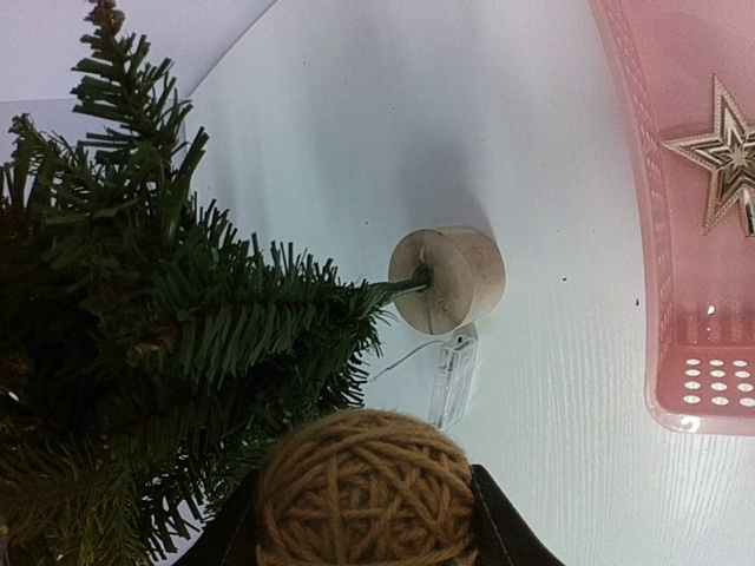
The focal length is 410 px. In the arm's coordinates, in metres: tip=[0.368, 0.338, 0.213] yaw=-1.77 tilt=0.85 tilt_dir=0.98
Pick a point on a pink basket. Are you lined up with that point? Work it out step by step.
Pink basket: at (667, 46)
Spot straight below the gripper: (598, 320)
Offset right in the image ≈ 0.050 m
Offset up in the image ≈ 0.177 m
Image right, in the arm's axes = (cos(yaw), sin(yaw)) = (cos(-1.77), sin(-1.77)) = (-0.198, -0.980)
Image up, in the arm's axes = (-sin(yaw), cos(yaw)) = (0.980, -0.198)
Move = offset right × image right + offset up × image up = 0.050 × (-0.198, -0.980) + 0.177 × (0.980, -0.198) = (0.164, -0.084) m
Goal = tip + move = (0.368, 0.338) + (0.164, -0.084) = (0.532, 0.254) m
Distance to move = √(0.164² + (-0.084)²) = 0.184 m
Lined up (within 0.02 m)? 0.184 ≥ 0.02, so no
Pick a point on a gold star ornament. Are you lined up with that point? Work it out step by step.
Gold star ornament: at (706, 152)
Spot straight below the gripper: (598, 320)
Offset right in the image ≈ 0.068 m
Offset up in the image ≈ 0.110 m
Image right, in the arm's axes = (cos(yaw), sin(yaw)) = (cos(-1.77), sin(-1.77)) = (-0.198, -0.980)
Image up, in the arm's axes = (-sin(yaw), cos(yaw)) = (0.980, -0.198)
Move = offset right × image right + offset up × image up = 0.068 × (-0.198, -0.980) + 0.110 × (0.980, -0.198) = (0.094, -0.088) m
Goal = tip + move = (0.368, 0.338) + (0.094, -0.088) = (0.462, 0.250) m
Distance to move = √(0.094² + (-0.088)²) = 0.129 m
Lined up (within 0.02 m)? 0.129 ≥ 0.02, so no
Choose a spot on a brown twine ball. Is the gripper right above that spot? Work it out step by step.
Brown twine ball: at (366, 486)
Spot straight below the gripper: (598, 320)
Offset right in the image ≈ 0.017 m (measured parallel to the ground, though from here the point appears left of the landing spot)
Offset up in the image ≈ 0.020 m (measured parallel to the ground, though from here the point appears below the landing spot)
Image right, in the arm's axes = (cos(yaw), sin(yaw)) = (cos(-1.77), sin(-1.77)) = (-0.198, -0.980)
Image up, in the arm's axes = (-sin(yaw), cos(yaw)) = (0.980, -0.198)
Move = offset right × image right + offset up × image up = 0.017 × (-0.198, -0.980) + 0.020 × (0.980, -0.198) = (0.016, -0.021) m
Goal = tip + move = (0.368, 0.338) + (0.016, -0.021) = (0.384, 0.317) m
Distance to move = √(0.016² + (-0.021)²) = 0.026 m
Lined up (within 0.02 m)? 0.026 ≥ 0.02, so no
